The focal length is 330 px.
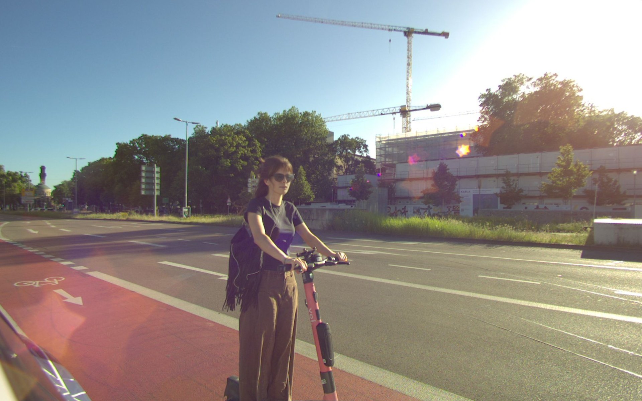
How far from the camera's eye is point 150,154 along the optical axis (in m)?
74.4

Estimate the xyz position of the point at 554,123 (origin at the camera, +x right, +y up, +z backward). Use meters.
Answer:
(33.41, 10.29, -46.79)

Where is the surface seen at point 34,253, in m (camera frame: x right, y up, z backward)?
(-9.20, -1.71, -10.88)

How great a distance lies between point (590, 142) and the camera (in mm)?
45184

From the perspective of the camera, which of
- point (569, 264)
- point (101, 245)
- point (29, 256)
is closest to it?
point (569, 264)

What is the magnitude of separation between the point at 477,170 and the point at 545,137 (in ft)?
53.6

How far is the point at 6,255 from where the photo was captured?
10.4 metres

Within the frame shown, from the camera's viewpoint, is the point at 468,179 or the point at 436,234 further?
the point at 468,179

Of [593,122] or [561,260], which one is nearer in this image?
[561,260]

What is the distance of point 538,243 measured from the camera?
10.6 meters

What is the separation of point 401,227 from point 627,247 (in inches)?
270

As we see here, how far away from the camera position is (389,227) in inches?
564

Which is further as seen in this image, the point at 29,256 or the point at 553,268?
the point at 29,256

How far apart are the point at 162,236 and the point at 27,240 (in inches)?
237

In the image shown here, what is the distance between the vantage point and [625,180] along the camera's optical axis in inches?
1458

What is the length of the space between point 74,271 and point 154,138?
74.9m

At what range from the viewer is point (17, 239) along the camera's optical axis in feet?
51.8

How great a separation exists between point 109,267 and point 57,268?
1.29 meters

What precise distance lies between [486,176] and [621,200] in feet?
47.5

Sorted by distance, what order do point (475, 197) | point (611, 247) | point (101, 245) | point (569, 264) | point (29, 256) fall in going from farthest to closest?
1. point (475, 197)
2. point (101, 245)
3. point (29, 256)
4. point (611, 247)
5. point (569, 264)

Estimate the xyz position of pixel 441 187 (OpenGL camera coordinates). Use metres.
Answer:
(11.08, 1.02, -29.54)

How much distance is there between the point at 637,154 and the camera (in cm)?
3648

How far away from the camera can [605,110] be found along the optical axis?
180 ft
